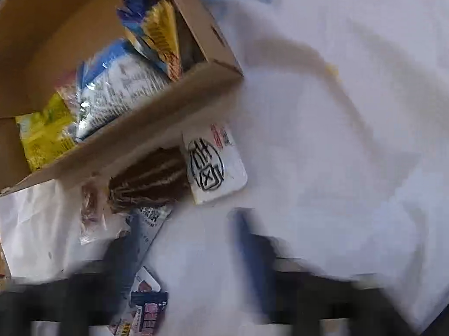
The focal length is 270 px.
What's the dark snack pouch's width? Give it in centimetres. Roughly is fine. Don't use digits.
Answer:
five centimetres
